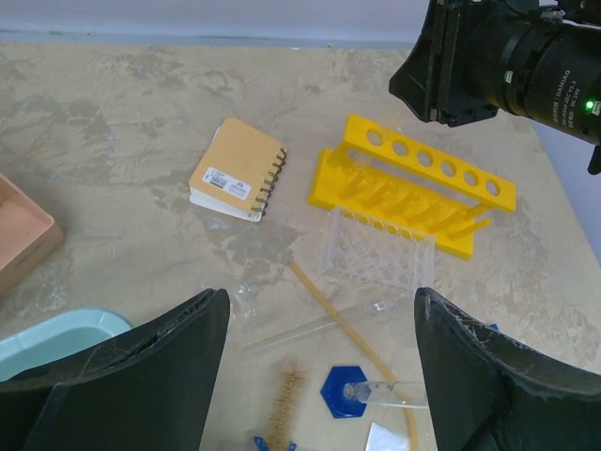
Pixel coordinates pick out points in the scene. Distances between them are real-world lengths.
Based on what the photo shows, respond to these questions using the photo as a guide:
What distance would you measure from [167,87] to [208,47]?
0.085 m

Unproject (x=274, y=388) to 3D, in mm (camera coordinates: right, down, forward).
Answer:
(-25, 164, 407)

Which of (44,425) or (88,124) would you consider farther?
(88,124)

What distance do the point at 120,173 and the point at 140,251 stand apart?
3.45 inches

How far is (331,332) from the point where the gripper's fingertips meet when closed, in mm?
310

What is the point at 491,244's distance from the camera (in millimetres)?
552

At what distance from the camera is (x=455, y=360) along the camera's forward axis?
93 millimetres

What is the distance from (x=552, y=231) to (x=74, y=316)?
25.06 inches

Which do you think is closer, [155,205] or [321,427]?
[321,427]

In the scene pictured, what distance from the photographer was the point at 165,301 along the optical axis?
0.408m

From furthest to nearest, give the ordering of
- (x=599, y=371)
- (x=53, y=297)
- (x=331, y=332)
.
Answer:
(x=599, y=371) > (x=331, y=332) > (x=53, y=297)

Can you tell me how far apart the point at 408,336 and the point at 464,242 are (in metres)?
0.154

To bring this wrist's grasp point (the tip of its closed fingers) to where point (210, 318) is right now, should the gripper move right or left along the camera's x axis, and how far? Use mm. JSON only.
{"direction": "left", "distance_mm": 35}

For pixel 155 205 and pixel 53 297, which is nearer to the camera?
pixel 53 297

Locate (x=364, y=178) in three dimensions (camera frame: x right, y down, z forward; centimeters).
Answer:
(8.0, -5.8, 49.2)

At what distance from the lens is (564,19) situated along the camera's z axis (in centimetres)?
23.0

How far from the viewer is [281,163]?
486mm

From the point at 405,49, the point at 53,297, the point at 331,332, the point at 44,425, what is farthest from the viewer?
the point at 405,49

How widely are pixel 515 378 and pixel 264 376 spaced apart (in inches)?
14.65

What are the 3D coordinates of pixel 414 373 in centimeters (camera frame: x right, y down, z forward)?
(13.2, 17.1, 45.3)

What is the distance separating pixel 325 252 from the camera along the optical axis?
1.503 ft

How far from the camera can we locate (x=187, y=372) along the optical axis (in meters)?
0.111

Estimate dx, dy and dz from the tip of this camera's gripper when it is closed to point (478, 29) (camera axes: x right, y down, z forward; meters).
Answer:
(0.109, -0.154, 0.104)

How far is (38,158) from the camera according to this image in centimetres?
42.2

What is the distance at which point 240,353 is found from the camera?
409 mm

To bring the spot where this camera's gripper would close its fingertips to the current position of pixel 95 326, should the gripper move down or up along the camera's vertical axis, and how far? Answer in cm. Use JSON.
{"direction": "down", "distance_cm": 3.4}
